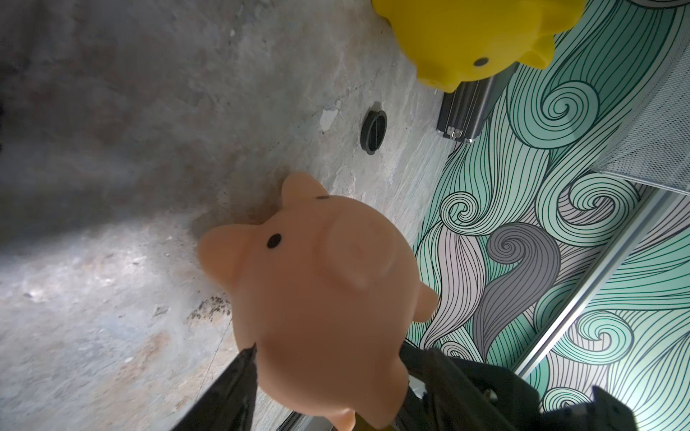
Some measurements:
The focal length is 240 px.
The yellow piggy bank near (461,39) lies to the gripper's right.
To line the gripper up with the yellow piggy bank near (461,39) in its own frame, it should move 2.7 inches right and 4.4 inches up.
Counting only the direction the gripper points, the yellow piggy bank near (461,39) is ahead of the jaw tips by 4.0 inches.
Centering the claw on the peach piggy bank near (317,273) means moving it 0.4 inches left and 1.0 inches up.
